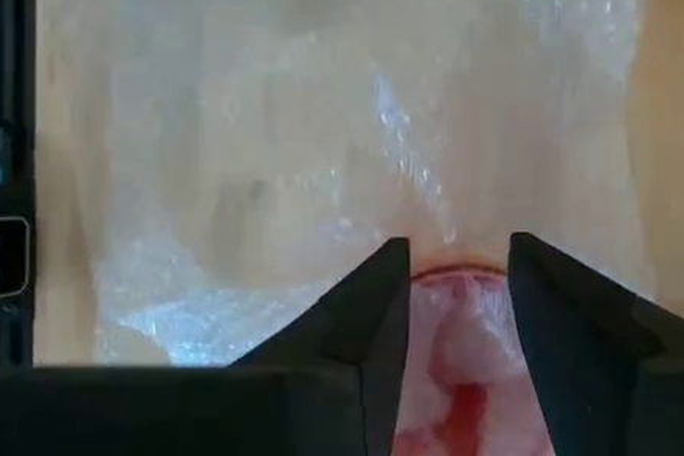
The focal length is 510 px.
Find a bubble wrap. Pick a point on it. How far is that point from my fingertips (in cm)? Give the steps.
Where the fingertips would meet: at (465, 264), depth ≈ 10.9 cm
Bubble wrap: at (329, 96), depth ≈ 29.1 cm
Forward = object depth - fingertip depth = 29.1 - 10.9 = 18.2 cm
Right of the fingertips ≈ -6.1 cm
Down from the fingertips ≈ -6.6 cm
Distance = √(forward² + right² + down²) = √(18.2² + (-6.1)² + (-6.6)²) = 20.3 cm
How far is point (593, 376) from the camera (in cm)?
6.8
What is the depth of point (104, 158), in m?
0.289
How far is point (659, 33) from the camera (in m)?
0.296
